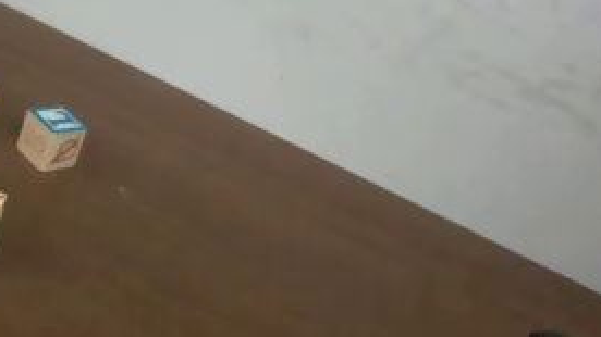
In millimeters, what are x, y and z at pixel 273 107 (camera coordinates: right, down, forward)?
(-27, -56, 643)

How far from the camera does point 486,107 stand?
0.615 metres

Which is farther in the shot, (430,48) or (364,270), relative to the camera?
(430,48)

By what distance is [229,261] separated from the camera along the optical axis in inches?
17.86

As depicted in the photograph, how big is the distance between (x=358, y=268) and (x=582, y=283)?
249 mm

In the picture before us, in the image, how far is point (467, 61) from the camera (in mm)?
602

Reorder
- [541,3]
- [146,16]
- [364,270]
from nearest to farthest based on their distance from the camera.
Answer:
1. [364,270]
2. [541,3]
3. [146,16]

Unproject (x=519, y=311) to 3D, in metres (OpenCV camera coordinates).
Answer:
(0.158, 0.105, 0.573)

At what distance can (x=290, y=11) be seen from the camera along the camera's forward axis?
1.984 feet

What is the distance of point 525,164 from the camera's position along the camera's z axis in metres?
0.629

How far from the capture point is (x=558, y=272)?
66.2 cm

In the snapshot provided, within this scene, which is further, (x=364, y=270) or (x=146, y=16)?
(x=146, y=16)

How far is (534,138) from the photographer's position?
620 mm

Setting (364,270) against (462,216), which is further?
(462,216)

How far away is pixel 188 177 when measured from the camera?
52.0 cm

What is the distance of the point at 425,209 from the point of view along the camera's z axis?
0.657 metres

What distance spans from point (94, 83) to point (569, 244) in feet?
1.394

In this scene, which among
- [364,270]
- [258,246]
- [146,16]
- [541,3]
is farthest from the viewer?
[146,16]

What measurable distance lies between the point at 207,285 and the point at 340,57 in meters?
0.267

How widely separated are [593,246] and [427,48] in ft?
0.718

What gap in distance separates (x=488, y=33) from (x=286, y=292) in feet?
0.911

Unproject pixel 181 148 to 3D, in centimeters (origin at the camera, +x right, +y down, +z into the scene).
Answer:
(-9.4, -1.6, 55.1)

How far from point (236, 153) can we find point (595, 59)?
0.943ft
